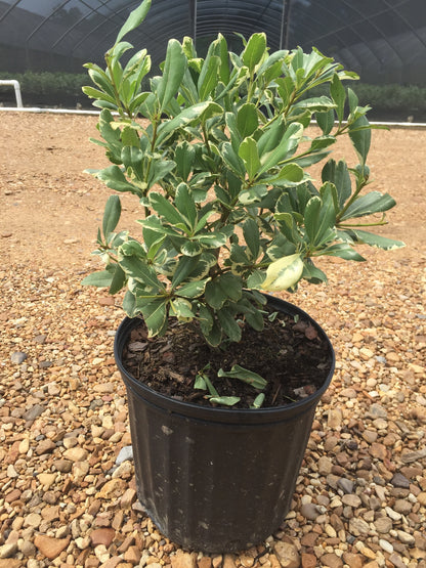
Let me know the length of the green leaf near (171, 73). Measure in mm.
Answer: 80 millimeters
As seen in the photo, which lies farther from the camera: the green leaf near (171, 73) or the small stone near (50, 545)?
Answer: the small stone
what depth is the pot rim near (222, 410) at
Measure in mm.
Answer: 820 millimeters
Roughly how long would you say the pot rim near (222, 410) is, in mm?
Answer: 257 millimeters
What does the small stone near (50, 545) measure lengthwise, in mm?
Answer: 48 millimeters
